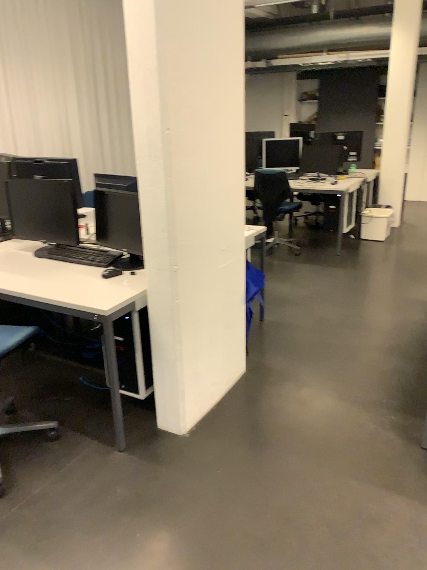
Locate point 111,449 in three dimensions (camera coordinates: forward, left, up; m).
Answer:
(2.23, 0.48, -0.81)

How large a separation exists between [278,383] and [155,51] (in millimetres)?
1873

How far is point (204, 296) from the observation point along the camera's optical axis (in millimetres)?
2316

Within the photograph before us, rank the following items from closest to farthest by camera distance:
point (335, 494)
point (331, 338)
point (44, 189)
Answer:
point (335, 494), point (44, 189), point (331, 338)

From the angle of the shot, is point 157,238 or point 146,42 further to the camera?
point 157,238

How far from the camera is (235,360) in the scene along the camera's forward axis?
273cm

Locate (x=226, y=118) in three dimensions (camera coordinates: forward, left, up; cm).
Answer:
(224, -7, 76)

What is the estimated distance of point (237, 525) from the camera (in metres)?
1.80

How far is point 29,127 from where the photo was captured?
15.6 ft

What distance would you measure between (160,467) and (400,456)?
42.9 inches

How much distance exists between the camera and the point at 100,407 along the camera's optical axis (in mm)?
2576

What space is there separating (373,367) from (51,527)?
6.51ft

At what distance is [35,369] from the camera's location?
2.98 meters

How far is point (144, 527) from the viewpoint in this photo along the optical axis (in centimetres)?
180

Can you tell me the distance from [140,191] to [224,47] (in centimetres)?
78

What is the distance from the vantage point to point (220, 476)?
2057 millimetres

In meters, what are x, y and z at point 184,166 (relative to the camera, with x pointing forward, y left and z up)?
(2.00, 0.12, 0.47)

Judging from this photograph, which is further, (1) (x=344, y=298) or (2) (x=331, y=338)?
(1) (x=344, y=298)

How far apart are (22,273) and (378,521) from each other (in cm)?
204

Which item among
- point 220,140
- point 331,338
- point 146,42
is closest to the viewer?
point 146,42

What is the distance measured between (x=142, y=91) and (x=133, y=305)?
91cm

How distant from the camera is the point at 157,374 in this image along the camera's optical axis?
232 cm

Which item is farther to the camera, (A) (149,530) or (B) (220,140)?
(B) (220,140)
